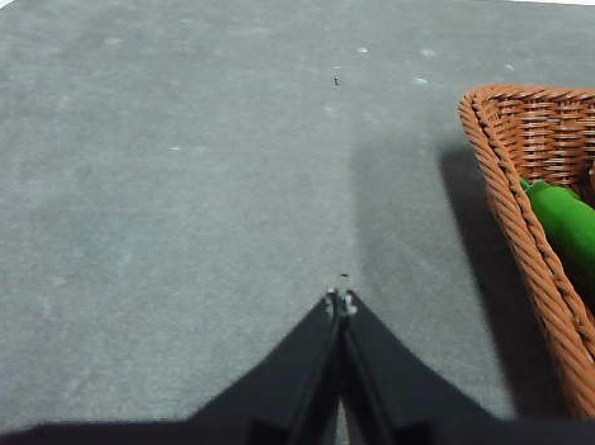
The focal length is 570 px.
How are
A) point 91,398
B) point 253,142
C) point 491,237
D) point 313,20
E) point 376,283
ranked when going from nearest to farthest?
1. point 91,398
2. point 376,283
3. point 491,237
4. point 253,142
5. point 313,20

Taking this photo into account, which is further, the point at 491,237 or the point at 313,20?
the point at 313,20

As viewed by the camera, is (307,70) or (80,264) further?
(307,70)

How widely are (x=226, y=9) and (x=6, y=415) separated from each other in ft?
1.67

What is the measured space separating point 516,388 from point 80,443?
22.9 centimetres

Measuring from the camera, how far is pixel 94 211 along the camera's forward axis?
340mm

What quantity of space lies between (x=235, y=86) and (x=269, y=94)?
3.1cm

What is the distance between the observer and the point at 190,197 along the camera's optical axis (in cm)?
35.3

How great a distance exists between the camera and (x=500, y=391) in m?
0.25

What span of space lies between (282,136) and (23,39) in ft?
0.94

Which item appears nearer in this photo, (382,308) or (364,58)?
(382,308)

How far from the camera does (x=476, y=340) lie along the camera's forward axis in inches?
10.59

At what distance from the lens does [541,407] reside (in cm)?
24.1

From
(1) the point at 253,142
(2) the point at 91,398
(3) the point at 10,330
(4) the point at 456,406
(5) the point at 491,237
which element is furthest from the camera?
(1) the point at 253,142

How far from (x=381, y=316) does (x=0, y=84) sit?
362 millimetres

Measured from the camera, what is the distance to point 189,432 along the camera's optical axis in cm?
5.8

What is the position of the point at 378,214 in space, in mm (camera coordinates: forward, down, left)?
(345, -5, -49)

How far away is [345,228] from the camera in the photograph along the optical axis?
334 millimetres

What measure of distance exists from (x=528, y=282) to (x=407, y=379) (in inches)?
5.86

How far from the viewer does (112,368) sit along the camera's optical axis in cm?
25.4

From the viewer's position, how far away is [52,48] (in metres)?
0.53

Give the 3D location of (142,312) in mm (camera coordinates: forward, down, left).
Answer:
(279, 42, 72)

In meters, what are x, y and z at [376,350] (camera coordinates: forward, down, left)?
(0.100, 0.022, -0.014)
